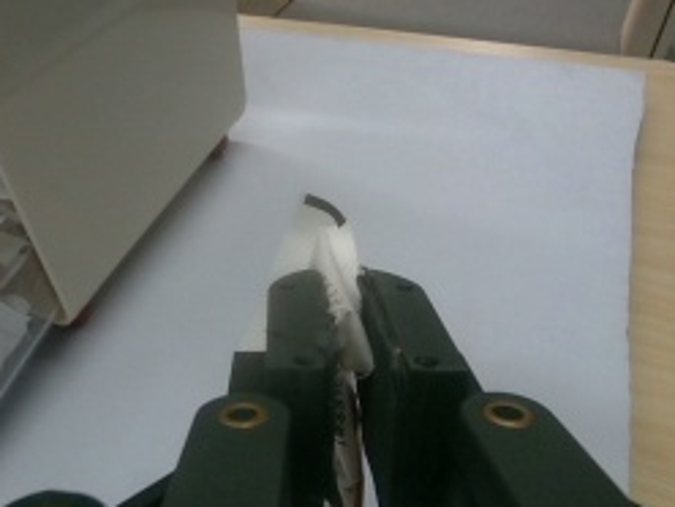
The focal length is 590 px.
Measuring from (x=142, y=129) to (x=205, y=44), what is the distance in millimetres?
54

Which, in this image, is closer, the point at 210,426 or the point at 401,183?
the point at 210,426

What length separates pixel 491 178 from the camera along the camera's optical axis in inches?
11.65

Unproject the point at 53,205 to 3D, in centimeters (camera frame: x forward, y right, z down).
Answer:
(17.9, -8.9, -1.5)

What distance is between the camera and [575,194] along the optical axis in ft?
0.948

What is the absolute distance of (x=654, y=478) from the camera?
20.3 centimetres

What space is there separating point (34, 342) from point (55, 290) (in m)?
0.019

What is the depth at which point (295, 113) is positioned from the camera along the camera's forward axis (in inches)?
13.35

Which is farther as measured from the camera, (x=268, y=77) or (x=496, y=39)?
(x=496, y=39)

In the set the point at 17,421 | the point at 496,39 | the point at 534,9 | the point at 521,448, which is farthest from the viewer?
the point at 534,9

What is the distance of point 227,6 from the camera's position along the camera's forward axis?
0.260m

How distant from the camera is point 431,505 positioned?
0.079 meters

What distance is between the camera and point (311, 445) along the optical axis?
7.7cm

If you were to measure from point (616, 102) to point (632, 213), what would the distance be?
0.101 meters

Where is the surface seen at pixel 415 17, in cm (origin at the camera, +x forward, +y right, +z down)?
(194.9, 24.2, -75.2)

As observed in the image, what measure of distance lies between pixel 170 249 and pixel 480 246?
0.135 metres

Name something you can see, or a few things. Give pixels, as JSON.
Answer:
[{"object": "white paper sachet", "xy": [327, 271]}]

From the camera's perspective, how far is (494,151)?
0.314 m
